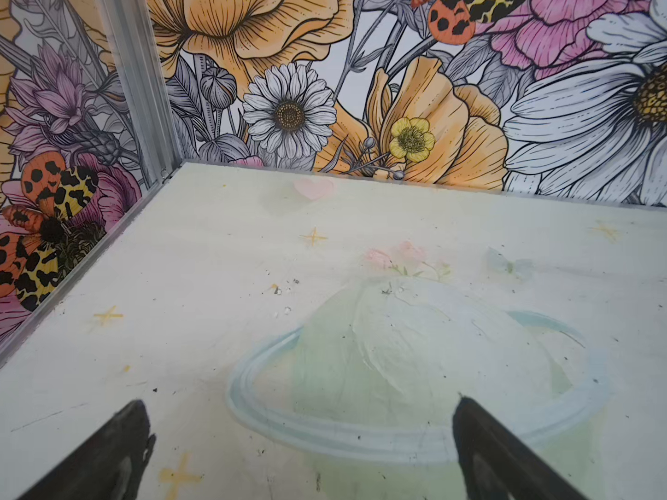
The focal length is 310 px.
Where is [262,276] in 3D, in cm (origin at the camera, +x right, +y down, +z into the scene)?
(-6.7, 2.2, 28.4)

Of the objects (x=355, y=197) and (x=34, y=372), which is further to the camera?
(x=355, y=197)

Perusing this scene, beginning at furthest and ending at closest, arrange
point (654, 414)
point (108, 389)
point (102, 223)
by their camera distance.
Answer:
1. point (102, 223)
2. point (654, 414)
3. point (108, 389)

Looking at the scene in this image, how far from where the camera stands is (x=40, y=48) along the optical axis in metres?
0.258

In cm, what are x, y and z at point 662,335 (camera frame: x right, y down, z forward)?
(26.4, 6.5, 27.9)

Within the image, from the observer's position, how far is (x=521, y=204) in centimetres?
40.8

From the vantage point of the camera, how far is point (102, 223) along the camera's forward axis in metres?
0.359

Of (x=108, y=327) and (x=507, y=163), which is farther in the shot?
(x=507, y=163)

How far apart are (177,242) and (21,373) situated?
0.491 ft

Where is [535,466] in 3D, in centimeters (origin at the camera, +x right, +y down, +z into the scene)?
(4.3, 4.4, 7.3)

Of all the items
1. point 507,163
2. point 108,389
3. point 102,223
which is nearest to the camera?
point 108,389

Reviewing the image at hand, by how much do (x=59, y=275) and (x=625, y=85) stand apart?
65.0 cm

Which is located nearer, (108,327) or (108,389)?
(108,389)

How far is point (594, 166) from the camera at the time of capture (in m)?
0.434

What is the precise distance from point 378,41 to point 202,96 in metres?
0.239

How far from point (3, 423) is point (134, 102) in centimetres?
35.6

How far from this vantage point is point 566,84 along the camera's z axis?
377 mm

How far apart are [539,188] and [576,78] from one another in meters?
0.131

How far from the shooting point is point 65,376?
200 mm

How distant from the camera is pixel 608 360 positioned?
10.12 inches

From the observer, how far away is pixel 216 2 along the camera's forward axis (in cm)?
34.5

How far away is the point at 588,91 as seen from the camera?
380 mm

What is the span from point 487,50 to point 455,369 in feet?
1.066
